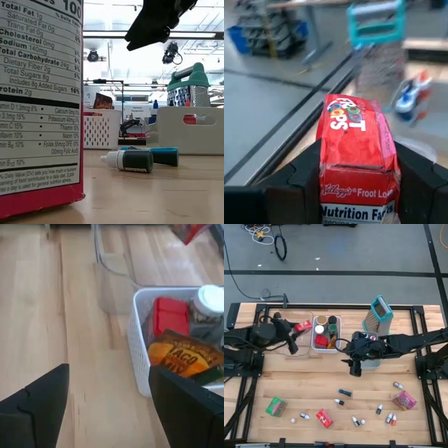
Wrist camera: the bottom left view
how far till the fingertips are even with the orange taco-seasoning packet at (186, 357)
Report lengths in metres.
0.129 metres
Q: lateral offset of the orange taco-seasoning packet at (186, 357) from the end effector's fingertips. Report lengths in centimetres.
10.4 centimetres right
